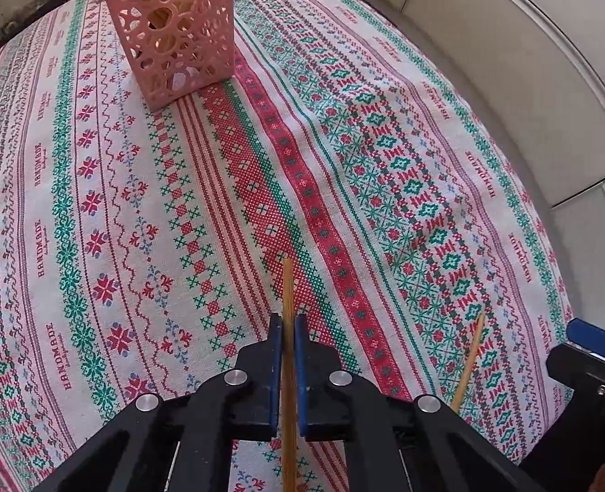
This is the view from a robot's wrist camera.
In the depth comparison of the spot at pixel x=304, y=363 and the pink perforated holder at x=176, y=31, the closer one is the spot at pixel x=304, y=363.
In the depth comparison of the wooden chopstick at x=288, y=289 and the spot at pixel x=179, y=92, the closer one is the wooden chopstick at x=288, y=289.
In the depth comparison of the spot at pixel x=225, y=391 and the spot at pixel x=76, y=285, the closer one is the spot at pixel x=225, y=391.
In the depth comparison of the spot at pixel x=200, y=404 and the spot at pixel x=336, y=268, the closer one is the spot at pixel x=200, y=404.
